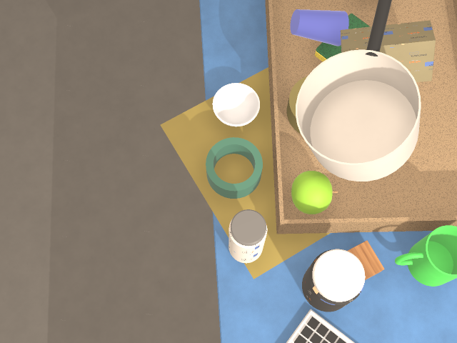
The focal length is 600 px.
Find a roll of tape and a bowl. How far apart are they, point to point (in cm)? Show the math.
Roll of tape: pixel (237, 148), depth: about 112.4 cm
Bowl: pixel (235, 104), depth: about 117.8 cm
Gap across the image: about 8.9 cm
Depth gap = 117.8 - 112.4 = 5.4 cm
Distance = sqrt(gap across the image^2 + depth gap^2) = sqrt(8.9^2 + 5.4^2) = 10.4 cm
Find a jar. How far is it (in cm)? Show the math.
Position in the image: (247, 236)
Edge pixels: (228, 236), (265, 236)
Size in the image = 265 - 228 = 37 px
Physical size: about 6.1 cm
Depth = focal length * physical size / size in the image = 600 * 6.1 / 37 = 98.9 cm
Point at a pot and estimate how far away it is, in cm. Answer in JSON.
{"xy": [360, 110], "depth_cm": 108.8}
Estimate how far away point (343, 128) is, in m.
1.089
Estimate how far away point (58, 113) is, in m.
1.884
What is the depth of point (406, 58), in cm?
107.6
